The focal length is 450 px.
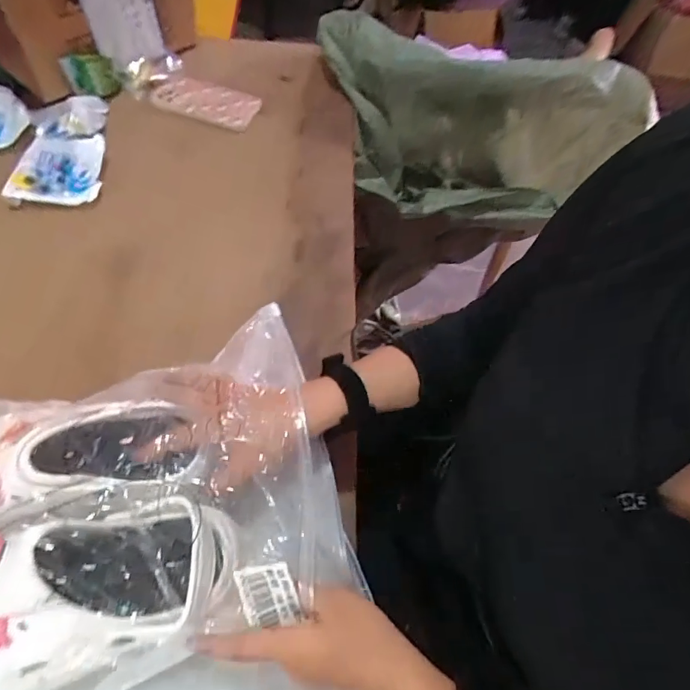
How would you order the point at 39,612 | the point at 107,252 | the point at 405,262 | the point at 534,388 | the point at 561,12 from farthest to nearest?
the point at 561,12 > the point at 405,262 > the point at 107,252 > the point at 534,388 > the point at 39,612

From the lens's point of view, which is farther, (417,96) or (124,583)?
(417,96)

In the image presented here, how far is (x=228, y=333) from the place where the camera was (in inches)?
23.93

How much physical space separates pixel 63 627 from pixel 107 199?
0.496 meters

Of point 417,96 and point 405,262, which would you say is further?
point 405,262

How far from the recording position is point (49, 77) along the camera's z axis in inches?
25.44

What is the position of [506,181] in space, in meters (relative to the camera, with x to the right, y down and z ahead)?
(0.291, -0.295, 0.804)

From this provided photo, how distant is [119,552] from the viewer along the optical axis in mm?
312

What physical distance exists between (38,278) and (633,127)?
872 millimetres

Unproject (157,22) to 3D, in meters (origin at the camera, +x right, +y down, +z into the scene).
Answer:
(-0.287, -0.495, 0.679)

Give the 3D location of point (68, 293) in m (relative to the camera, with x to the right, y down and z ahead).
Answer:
(-0.357, -0.067, 0.578)

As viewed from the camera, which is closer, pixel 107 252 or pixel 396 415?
pixel 396 415

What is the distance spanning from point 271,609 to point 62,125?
0.668 metres

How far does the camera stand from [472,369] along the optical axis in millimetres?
428

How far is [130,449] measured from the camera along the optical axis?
1.169 ft

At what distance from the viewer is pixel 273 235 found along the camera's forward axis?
24.44 inches

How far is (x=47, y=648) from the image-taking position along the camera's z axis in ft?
0.997

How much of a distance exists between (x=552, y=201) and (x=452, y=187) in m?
0.166

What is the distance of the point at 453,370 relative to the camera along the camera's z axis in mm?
431

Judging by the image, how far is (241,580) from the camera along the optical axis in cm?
32.4

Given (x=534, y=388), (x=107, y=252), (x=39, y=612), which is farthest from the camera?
(x=107, y=252)

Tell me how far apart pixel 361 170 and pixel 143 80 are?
36.0cm

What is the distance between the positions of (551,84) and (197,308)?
0.596 meters
